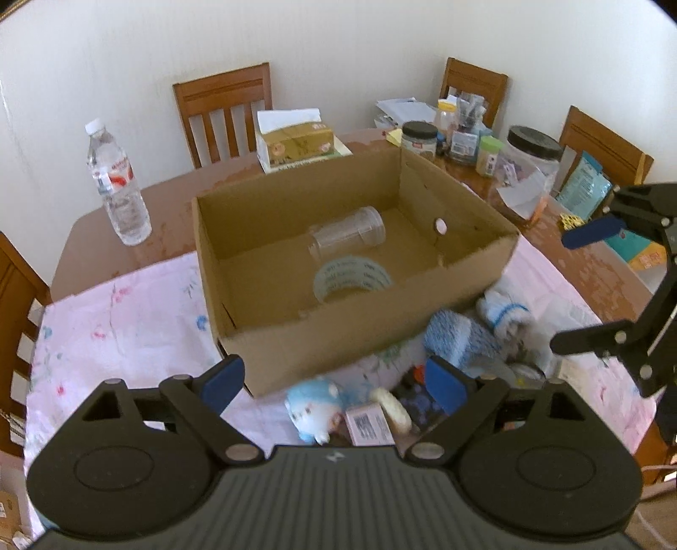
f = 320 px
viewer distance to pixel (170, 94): 94.0 centimetres
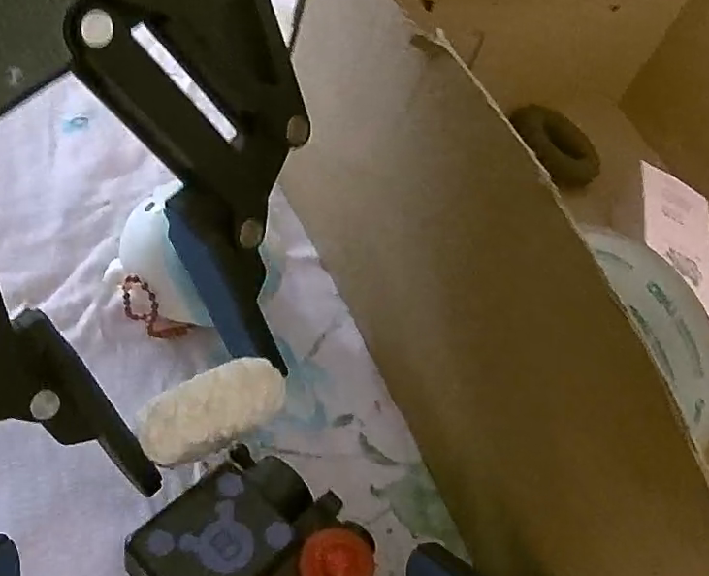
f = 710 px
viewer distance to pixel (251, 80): 15.8 centimetres
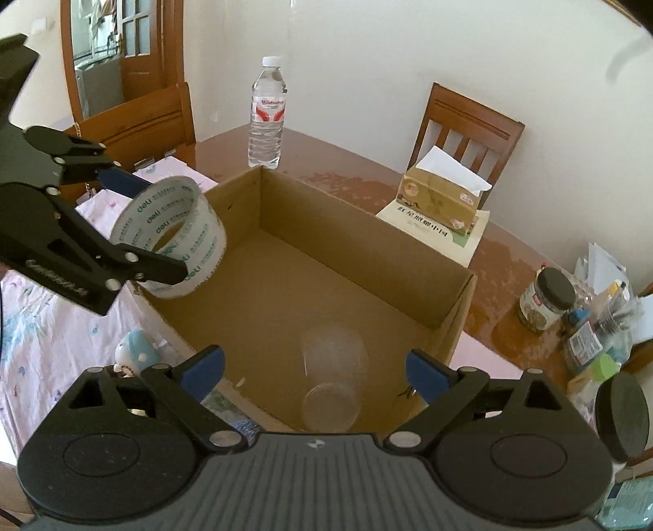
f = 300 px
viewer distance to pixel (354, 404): 28.5 centimetres
